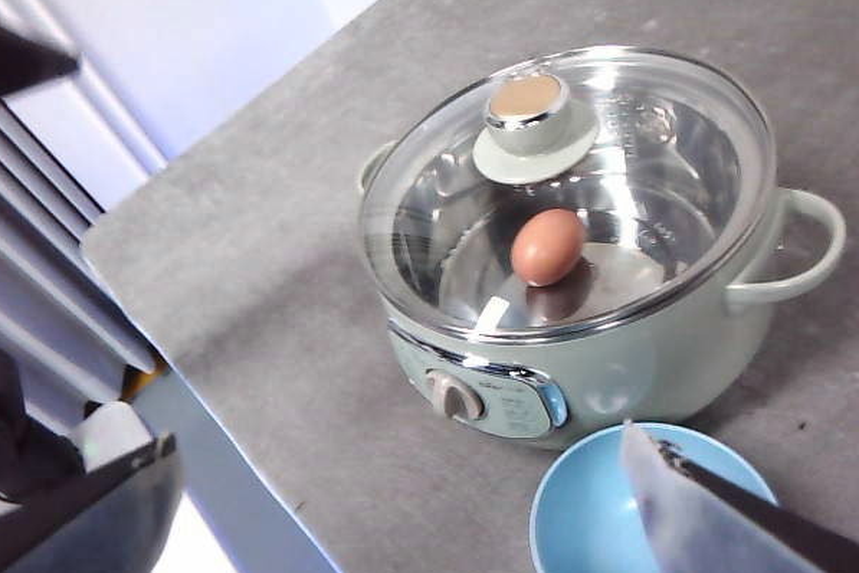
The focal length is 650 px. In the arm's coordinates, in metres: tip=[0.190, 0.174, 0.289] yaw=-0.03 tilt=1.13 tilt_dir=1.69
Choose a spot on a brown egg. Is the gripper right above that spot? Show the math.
Brown egg: at (548, 246)
Where the gripper would land: below the image
Offset right in the image: about 0.040 m
Offset up in the image: about 0.252 m
Image right, in the arm's axes = (cos(yaw), sin(yaw)) = (cos(-0.03), sin(-0.03)) = (1.000, -0.030)
Image up, in the arm's axes = (-sin(yaw), cos(yaw)) = (0.030, 1.000)
Move = offset right * image right + offset up * image up = 0.040 * (1.000, -0.030) + 0.252 * (0.030, 1.000) = (0.048, 0.251) m
New position = tip + move = (0.190, 0.174) + (0.048, 0.251) = (0.238, 0.425) m
Length of the move = sqrt(0.048^2 + 0.251^2) = 0.256 m
Lined up (within 0.02 m)? 0.256 >= 0.02, so no
